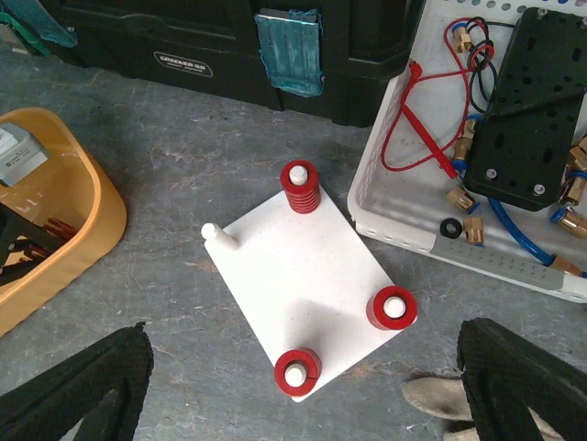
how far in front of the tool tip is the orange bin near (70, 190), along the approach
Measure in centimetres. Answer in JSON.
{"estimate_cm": 27.1}
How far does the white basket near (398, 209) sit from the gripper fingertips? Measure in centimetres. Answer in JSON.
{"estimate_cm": 25.4}
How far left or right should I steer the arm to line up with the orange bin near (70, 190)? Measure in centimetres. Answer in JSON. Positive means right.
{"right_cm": -23.9}
